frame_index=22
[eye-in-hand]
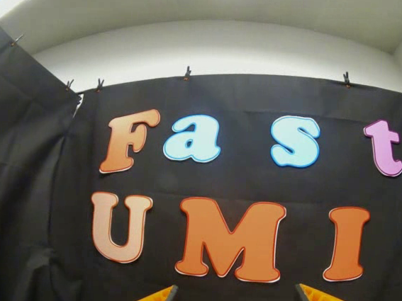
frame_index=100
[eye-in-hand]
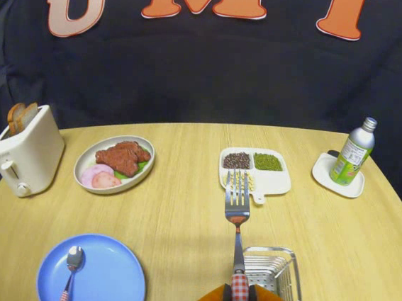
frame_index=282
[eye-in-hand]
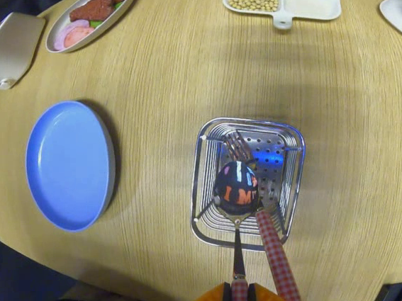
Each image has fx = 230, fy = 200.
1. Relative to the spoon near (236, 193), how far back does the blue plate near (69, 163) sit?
Roughly 6in farther from the camera.
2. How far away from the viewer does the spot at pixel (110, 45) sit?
Somewhere near 13in.
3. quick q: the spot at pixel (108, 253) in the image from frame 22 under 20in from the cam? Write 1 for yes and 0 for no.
0
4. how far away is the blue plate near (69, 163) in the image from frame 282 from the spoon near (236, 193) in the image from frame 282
They're about 11in apart.
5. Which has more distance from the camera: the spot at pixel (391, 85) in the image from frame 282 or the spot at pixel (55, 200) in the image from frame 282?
I think the spot at pixel (55, 200) in the image from frame 282.
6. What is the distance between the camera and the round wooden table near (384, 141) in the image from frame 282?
The camera is 8in from the round wooden table near (384, 141) in the image from frame 282.
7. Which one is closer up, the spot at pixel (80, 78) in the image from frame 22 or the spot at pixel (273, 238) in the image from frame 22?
The spot at pixel (273, 238) in the image from frame 22 is the nearer one.
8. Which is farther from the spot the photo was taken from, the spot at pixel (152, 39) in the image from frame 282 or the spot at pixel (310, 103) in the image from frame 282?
The spot at pixel (152, 39) in the image from frame 282 is the more distant one.
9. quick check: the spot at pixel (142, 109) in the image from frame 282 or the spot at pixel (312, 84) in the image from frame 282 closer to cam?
The spot at pixel (312, 84) in the image from frame 282 is closest.
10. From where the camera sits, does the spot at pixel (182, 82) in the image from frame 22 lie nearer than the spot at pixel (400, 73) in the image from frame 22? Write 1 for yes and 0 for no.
1
